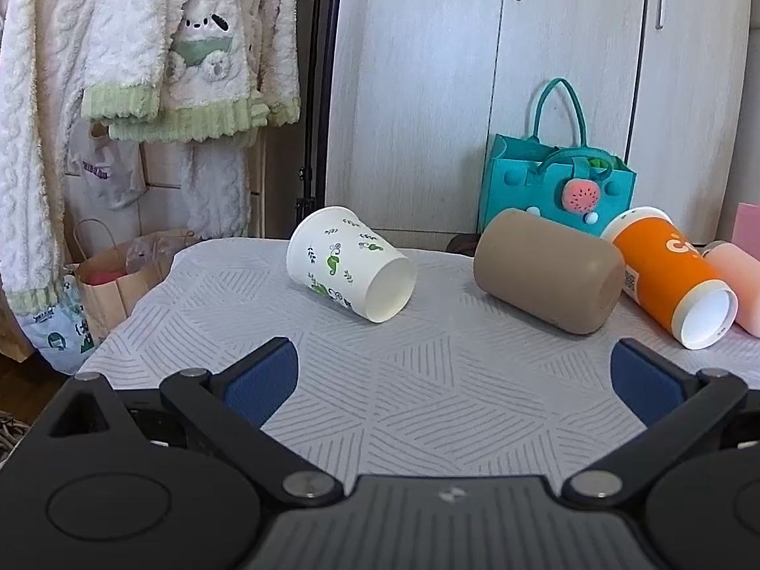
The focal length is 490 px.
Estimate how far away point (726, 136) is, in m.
1.16
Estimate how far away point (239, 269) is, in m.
0.39
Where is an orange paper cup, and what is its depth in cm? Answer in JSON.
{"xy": [671, 280], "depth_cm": 36.8}
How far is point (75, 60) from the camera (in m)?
0.64
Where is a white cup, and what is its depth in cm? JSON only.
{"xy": [335, 256], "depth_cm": 34.0}
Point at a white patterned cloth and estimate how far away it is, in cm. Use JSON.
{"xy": [463, 386], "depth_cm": 28.8}
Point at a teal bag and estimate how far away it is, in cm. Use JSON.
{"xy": [579, 188], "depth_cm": 89.6}
